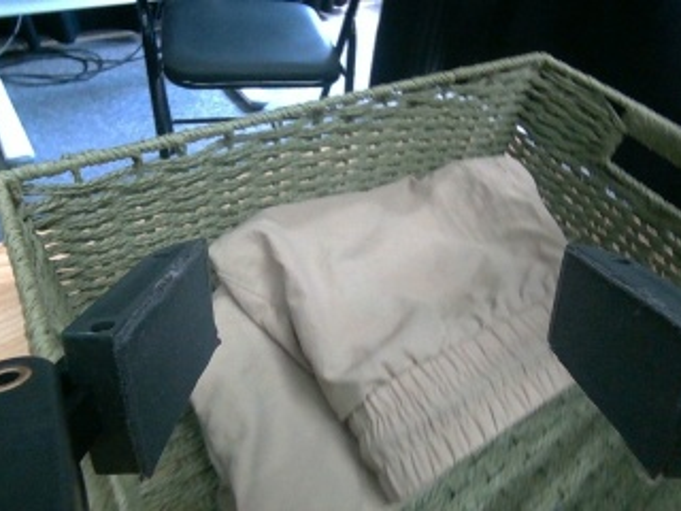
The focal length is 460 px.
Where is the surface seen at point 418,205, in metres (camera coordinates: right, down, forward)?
(0.058, -0.038, 0.349)

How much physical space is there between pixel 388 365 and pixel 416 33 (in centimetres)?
133.8

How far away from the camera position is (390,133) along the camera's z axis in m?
0.319

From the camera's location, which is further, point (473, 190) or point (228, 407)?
point (473, 190)

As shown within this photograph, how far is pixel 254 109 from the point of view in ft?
5.267

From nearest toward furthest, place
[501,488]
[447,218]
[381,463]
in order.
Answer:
[381,463], [501,488], [447,218]

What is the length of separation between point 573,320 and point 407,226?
24.4cm

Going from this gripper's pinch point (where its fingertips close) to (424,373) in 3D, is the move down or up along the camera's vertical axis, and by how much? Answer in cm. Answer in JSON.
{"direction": "down", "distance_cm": 5.4}

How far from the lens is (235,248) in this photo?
10.21 inches

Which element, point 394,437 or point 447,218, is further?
point 447,218

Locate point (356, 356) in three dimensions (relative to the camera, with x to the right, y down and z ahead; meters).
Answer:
(0.008, 0.053, 0.242)

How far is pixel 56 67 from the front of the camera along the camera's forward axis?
5.422 ft

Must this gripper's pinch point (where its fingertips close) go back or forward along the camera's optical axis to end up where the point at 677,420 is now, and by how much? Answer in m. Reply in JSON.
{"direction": "back", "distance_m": 0.046}

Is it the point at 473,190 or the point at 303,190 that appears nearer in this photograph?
the point at 303,190

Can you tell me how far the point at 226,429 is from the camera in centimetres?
24.6

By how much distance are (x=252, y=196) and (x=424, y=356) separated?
0.138 meters

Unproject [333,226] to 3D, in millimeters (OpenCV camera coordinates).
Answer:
(-5, -19, 301)

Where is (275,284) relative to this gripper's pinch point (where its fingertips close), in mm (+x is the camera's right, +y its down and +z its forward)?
(-46, 9, 147)

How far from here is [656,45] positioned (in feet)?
3.303

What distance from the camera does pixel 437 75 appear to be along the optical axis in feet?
1.030

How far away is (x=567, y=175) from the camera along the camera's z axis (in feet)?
1.256

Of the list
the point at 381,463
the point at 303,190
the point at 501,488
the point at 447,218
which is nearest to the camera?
the point at 381,463

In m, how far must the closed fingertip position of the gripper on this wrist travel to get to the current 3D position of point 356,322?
0.150

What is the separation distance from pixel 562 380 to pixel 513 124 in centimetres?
23.6

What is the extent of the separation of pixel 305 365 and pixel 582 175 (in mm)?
274

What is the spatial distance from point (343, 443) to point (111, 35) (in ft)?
6.933

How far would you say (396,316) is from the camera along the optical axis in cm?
27.0
